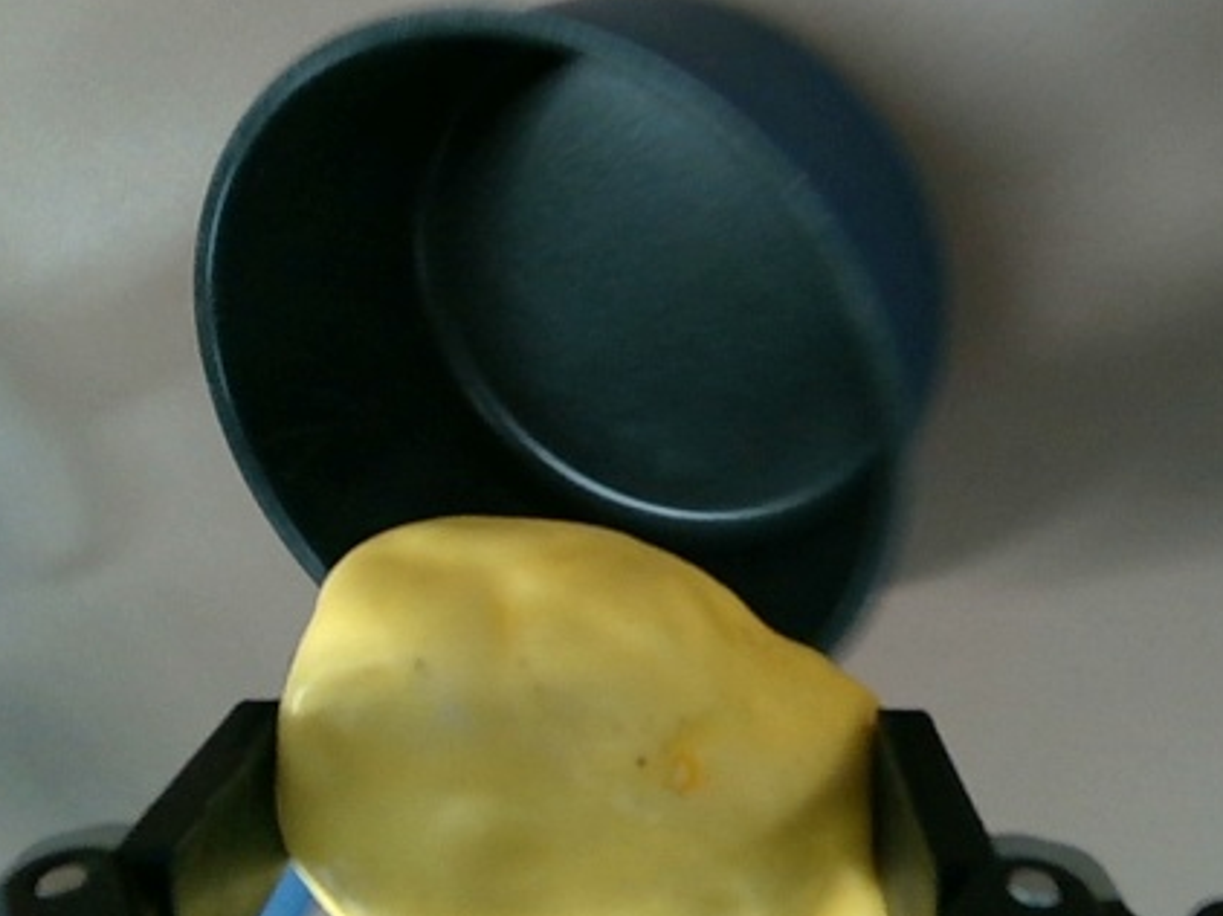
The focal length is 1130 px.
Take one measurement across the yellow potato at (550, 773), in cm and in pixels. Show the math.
True size ≈ 7.4 cm
Endpoints: (279, 773), (867, 773)
Size in the image = 867 - 279 = 588 px
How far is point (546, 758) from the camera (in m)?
0.130
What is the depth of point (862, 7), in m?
0.265
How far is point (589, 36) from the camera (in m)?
0.202
